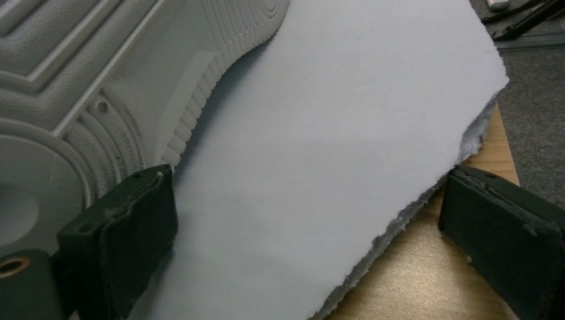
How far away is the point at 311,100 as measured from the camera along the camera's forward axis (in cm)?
11.7

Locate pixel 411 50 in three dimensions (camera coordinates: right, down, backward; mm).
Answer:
(59, -51, -132)

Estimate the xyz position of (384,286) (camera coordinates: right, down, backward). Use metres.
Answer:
(0.032, 0.039, -0.089)

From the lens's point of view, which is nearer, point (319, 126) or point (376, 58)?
point (319, 126)

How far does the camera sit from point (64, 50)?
0.068 m

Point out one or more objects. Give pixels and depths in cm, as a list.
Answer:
- sneaker sole [80, 86]: 7.2 cm

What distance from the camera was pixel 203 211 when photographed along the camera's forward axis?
3.80 inches

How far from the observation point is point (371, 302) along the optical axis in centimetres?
8.7

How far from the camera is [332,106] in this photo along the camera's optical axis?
11.1 centimetres

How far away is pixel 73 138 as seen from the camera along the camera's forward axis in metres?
0.072

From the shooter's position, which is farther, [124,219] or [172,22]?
[172,22]

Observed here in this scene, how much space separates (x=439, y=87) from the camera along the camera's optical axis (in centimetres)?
11.3

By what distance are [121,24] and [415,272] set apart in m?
0.114

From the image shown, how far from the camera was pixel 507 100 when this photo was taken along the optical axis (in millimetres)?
905

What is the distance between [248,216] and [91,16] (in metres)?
0.069

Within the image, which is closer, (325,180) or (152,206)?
(152,206)

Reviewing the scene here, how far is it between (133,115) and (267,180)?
1.82 inches

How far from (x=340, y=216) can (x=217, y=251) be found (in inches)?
1.49
